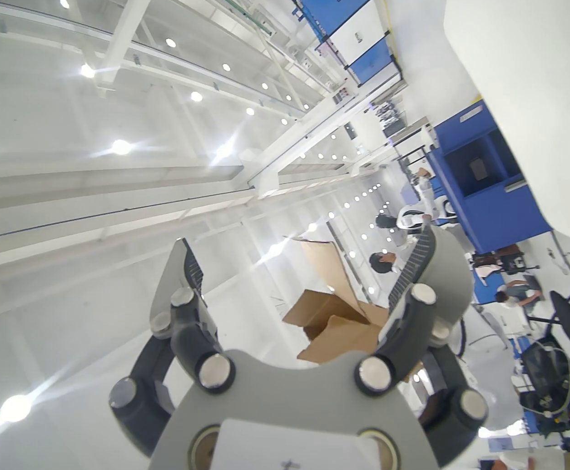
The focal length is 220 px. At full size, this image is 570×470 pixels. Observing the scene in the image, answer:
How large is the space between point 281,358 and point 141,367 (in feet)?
15.536

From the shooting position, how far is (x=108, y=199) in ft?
12.751

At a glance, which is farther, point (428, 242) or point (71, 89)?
point (71, 89)

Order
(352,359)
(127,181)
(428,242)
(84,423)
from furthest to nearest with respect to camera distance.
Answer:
(127,181), (84,423), (428,242), (352,359)

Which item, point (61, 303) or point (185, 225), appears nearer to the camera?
point (61, 303)

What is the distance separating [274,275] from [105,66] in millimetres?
4753

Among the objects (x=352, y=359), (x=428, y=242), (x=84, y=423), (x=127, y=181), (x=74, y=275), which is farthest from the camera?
(x=127, y=181)

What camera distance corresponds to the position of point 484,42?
1.243ft

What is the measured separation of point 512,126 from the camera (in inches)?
17.89

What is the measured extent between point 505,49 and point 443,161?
2.883 ft

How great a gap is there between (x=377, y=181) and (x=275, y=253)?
5107 millimetres

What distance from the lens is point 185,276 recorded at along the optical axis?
9.5 centimetres

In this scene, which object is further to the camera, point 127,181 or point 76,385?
point 127,181

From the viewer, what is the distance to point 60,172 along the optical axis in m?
3.297

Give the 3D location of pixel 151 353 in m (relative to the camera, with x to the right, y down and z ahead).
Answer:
(-0.045, 0.041, 0.075)

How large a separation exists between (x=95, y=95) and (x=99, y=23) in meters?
1.455

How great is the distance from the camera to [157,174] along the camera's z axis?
4.519 meters

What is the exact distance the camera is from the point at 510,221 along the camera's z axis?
1069 mm

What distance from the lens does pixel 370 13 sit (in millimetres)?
3334

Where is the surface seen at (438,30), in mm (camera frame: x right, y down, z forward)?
(1719, -2288, 2122)

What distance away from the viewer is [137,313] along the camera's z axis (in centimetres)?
359.9

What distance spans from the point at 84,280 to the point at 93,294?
26.1cm

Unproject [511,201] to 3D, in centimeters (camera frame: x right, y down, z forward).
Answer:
(118.3, -17.2, 103.8)
